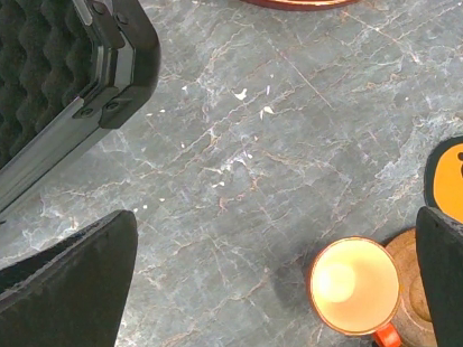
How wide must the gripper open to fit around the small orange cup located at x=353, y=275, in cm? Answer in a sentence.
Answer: Edge to edge, the small orange cup located at x=353, y=275 spans 6 cm.
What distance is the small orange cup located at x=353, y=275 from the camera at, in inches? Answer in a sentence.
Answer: The camera sees the small orange cup located at x=353, y=275 at a depth of 13 in.
